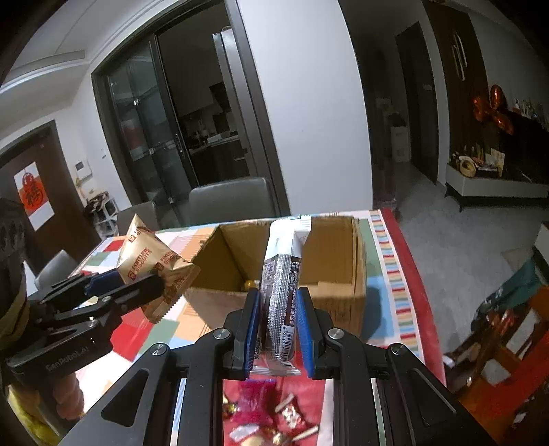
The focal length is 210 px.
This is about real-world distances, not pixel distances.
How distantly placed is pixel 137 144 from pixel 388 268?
207.3 cm

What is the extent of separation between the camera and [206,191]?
77.5 centimetres

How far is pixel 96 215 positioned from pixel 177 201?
3.370ft

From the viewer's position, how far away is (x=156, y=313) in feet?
0.472

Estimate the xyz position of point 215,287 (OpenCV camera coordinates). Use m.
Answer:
(-0.105, 0.086, 0.339)

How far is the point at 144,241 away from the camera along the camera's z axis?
141 mm

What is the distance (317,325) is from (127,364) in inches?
18.03

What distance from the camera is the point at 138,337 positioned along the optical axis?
35.9 centimetres

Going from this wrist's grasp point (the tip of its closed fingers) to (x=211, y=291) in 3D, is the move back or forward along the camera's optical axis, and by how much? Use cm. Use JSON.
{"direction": "forward", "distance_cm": 10.1}

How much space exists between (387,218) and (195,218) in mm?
688

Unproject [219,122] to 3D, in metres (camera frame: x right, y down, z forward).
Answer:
(-1.063, -2.071, 3.367)

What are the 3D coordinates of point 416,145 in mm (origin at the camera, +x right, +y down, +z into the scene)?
(2056, -1339, 2428)

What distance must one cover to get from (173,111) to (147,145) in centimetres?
44.3

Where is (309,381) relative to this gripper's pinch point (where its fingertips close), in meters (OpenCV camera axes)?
(0.044, 0.169, 0.118)

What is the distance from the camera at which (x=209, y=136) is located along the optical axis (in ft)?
11.007

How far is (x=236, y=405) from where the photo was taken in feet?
0.736

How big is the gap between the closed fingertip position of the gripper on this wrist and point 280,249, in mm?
28

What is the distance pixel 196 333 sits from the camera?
35.5 centimetres

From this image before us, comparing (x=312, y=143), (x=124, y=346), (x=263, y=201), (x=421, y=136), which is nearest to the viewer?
(x=124, y=346)

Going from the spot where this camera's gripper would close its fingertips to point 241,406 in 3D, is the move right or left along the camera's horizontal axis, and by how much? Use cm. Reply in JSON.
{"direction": "left", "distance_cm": 4.9}

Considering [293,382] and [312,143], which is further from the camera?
[312,143]

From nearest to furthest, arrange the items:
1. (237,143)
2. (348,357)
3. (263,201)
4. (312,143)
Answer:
(348,357), (263,201), (312,143), (237,143)

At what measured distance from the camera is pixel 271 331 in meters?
0.105

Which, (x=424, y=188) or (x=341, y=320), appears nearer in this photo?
(x=341, y=320)

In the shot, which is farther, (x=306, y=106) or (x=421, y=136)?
(x=421, y=136)

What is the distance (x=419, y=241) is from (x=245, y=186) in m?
1.402

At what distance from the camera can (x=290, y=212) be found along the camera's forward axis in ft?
5.004
